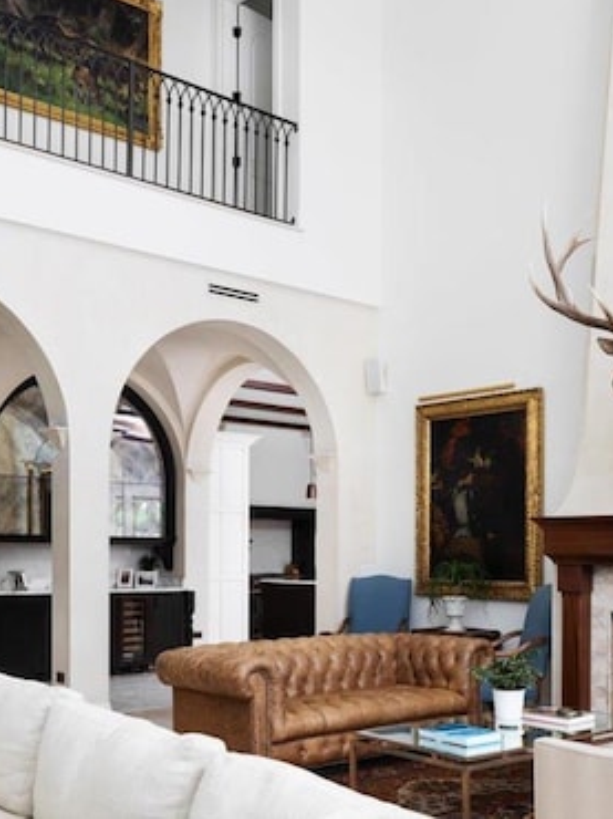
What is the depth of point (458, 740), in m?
5.324
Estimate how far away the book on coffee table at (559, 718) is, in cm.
581.1
